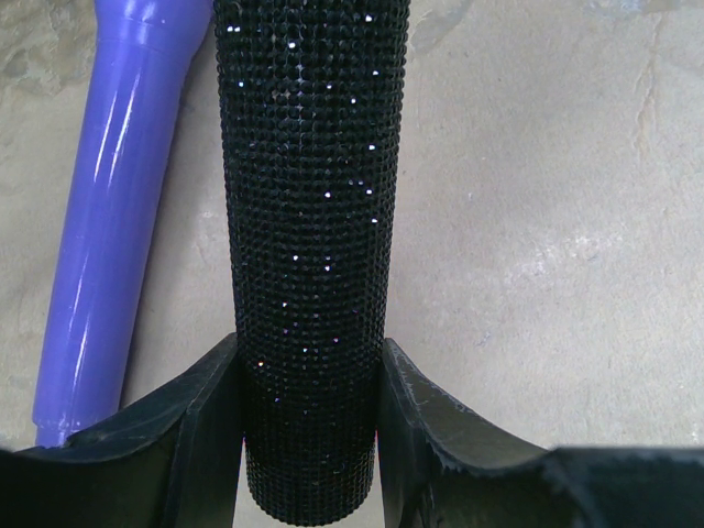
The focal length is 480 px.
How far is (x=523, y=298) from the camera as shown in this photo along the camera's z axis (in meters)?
0.197

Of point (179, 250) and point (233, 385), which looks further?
point (179, 250)

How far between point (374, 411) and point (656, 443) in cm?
13.5

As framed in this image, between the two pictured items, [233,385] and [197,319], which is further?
[197,319]

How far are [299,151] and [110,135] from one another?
0.127 m

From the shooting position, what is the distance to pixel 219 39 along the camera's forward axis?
88 millimetres

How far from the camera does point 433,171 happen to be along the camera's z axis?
20.4 centimetres

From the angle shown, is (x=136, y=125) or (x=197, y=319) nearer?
(x=136, y=125)

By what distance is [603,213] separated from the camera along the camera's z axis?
0.197 meters

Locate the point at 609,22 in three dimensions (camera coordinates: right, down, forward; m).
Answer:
(0.110, -0.103, 0.204)

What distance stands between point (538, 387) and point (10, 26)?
0.973 feet

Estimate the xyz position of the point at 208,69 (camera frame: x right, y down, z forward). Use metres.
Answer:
(-0.066, -0.090, 0.216)

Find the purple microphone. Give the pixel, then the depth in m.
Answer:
(113, 198), 0.180 m

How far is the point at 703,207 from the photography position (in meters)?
0.194

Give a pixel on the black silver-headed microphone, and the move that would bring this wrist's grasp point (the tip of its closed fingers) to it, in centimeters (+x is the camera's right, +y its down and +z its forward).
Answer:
(311, 220), offset (0.4, -3.4, -5.5)

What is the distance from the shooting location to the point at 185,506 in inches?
2.93

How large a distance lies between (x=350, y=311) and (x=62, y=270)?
13.6 cm

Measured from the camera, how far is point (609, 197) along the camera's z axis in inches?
7.78

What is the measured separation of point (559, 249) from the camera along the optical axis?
7.78 inches
